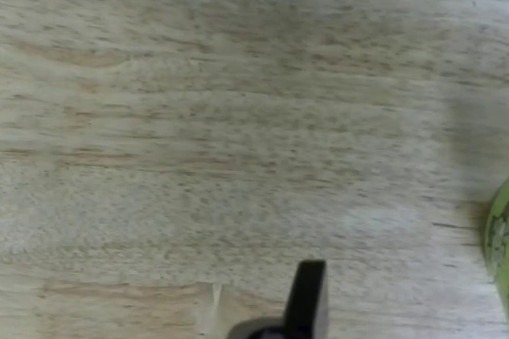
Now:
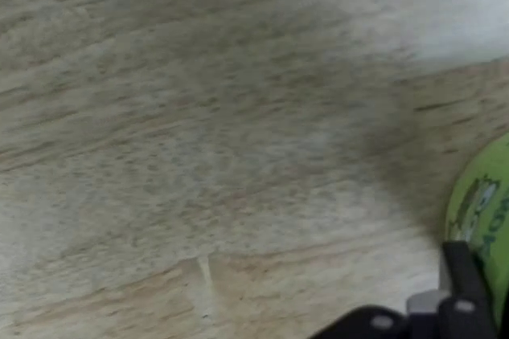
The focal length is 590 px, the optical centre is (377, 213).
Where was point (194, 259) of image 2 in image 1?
[210, 285]
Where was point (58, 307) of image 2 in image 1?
[84, 286]
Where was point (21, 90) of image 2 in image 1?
[123, 107]
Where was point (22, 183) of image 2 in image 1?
[95, 178]
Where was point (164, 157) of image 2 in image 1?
[216, 195]
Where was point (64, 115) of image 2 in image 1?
[149, 137]
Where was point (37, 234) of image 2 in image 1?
[91, 222]
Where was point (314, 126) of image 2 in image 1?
[345, 210]
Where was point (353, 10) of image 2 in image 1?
[407, 131]
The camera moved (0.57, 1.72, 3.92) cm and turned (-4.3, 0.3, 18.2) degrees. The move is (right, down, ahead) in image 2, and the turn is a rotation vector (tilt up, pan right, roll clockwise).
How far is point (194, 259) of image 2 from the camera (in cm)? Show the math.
In image 1: (210, 285)
Lens distortion: small
Without the rotation = (210, 285) rotated by (4.3, -0.3, -18.2) degrees = (232, 290)
Parallax in x = 232 - 194 = 38 px
Pixels from centre = 232 - 377 = -145 px
Depth = (focal length * move right - pixels from centre * move ahead) / parallax = (590 * 0.57 - (-145) * 3.92) / 38 = (336.3 - (-568.4)) / 38 = 904.7 / 38 = 23.8 cm
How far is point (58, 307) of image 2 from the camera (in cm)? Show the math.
In image 1: (84, 286)
Lens distortion: small
Without the rotation = (84, 286) rotated by (4.3, -0.3, -18.2) degrees = (114, 329)
Parallax in x = 114 - 58 = 56 px
Pixels from centre = 114 - 377 = -263 px
Depth = (focal length * move right - pixels from centre * move ahead) / parallax = (590 * 0.57 - (-263) * 3.92) / 56 = (336.3 - (-1030.96)) / 56 = 1367.26 / 56 = 24.4 cm
